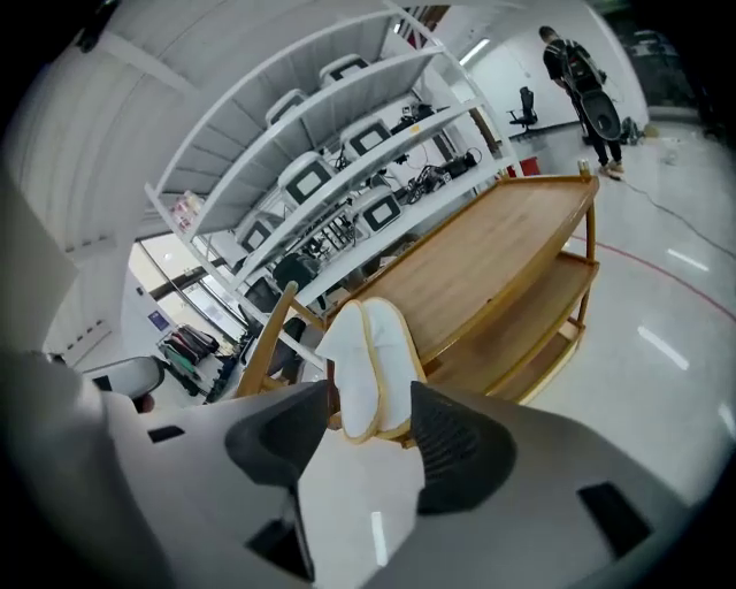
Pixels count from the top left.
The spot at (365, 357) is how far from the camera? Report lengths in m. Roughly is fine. The spot at (365, 357) sits about 0.22 m away.
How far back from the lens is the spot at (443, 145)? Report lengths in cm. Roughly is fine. I'd say 240 cm.
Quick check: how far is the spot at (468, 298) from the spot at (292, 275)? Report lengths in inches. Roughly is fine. roughly 46 in
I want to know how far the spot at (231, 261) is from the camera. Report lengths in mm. Roughly 5232 mm from the viewpoint.
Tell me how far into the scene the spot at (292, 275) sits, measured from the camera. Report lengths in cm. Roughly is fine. It's 117 cm away.
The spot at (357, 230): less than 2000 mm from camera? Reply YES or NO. YES
